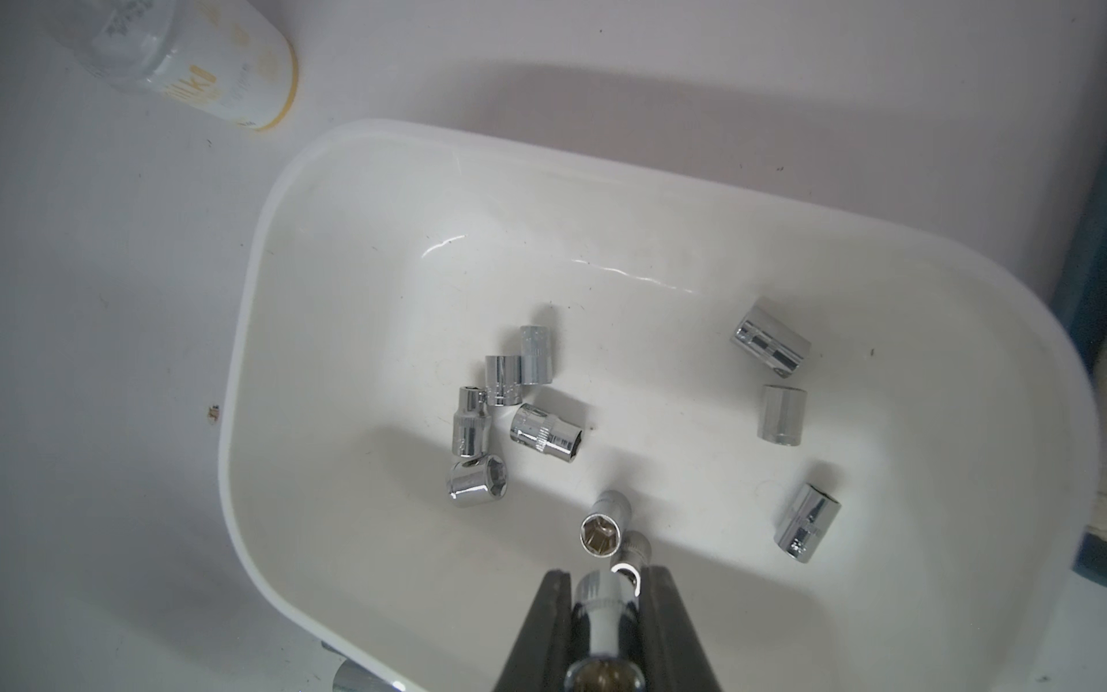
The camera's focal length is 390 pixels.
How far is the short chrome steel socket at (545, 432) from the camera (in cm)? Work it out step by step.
Physical size ≈ 3.2 cm
Opposite edges: (512, 419), (578, 445)
Apparent size = √((578 - 512)² + (445 - 419)²) = 71 px
Depth = focal length · physical size / apparent size = 390 · 3.2 / 71 = 17.6 cm
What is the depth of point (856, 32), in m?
0.15
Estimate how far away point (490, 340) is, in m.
0.18
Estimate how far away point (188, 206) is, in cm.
23.4
